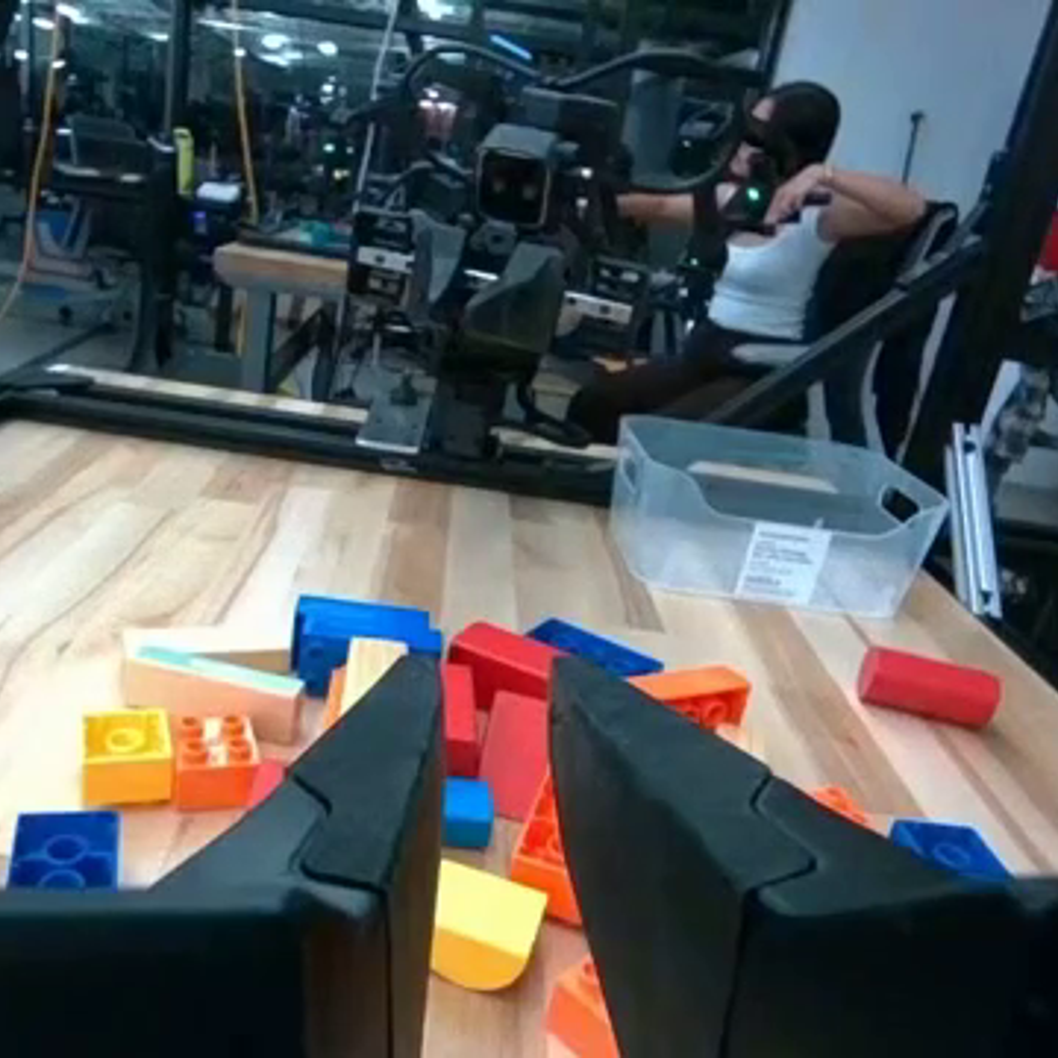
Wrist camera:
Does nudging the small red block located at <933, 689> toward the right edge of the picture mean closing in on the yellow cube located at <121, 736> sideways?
No

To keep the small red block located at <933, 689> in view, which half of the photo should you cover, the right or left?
Left

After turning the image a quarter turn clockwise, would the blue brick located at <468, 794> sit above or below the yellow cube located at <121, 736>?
Below

